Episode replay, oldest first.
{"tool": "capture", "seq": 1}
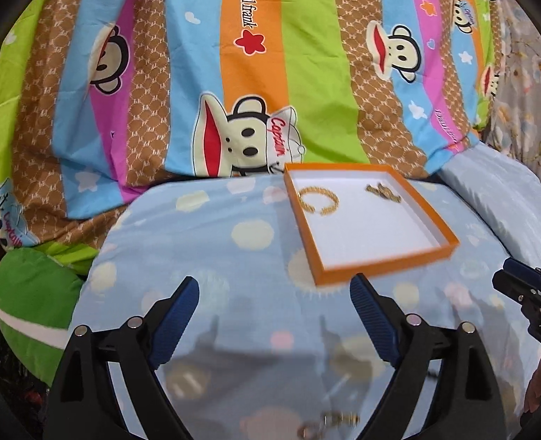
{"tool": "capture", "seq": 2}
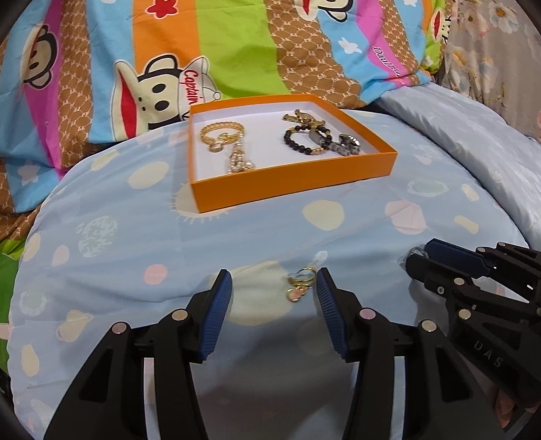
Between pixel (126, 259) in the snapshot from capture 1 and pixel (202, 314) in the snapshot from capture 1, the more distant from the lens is pixel (126, 259) in the snapshot from capture 1.
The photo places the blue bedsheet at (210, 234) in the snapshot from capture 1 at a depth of 25.1cm.
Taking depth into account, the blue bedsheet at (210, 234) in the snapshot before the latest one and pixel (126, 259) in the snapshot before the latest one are 11.2cm apart.
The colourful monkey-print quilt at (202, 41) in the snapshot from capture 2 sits 29.1cm from the camera.
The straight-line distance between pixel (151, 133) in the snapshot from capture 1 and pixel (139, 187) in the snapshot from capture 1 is 11.8cm.
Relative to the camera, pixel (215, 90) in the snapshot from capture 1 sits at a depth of 32.8cm.
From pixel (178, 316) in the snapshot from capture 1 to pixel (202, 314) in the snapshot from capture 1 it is 10.2cm.
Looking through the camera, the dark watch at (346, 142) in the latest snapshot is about 23.4cm away.
